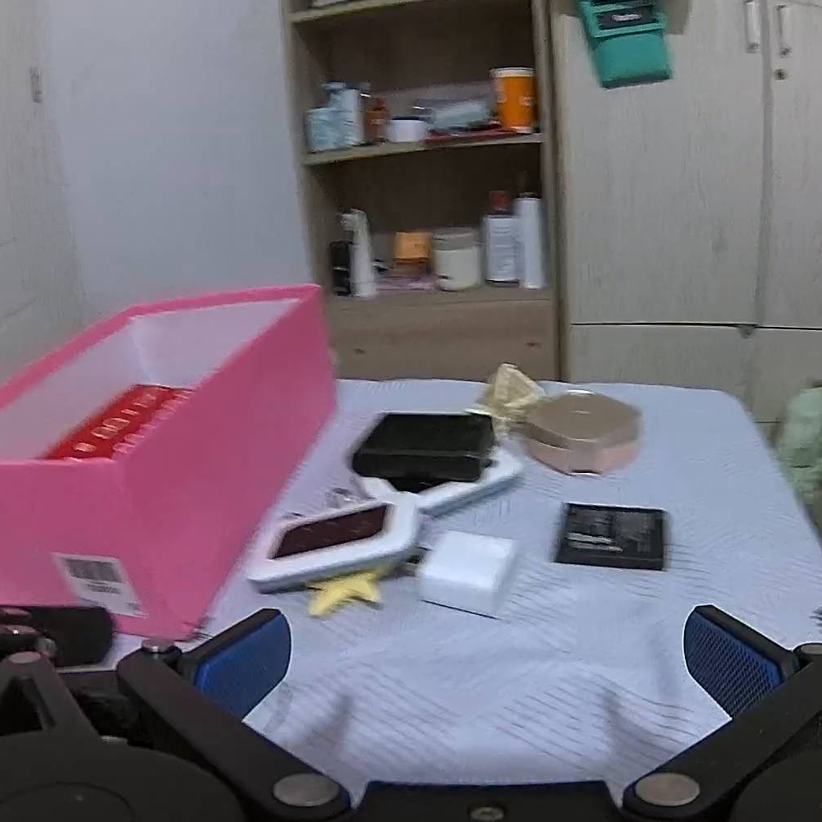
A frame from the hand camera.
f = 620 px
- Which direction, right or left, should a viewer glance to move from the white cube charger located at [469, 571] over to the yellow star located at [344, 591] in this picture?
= left
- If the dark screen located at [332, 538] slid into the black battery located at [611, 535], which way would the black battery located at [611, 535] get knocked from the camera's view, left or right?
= right
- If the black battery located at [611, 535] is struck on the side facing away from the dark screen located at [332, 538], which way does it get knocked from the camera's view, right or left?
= left
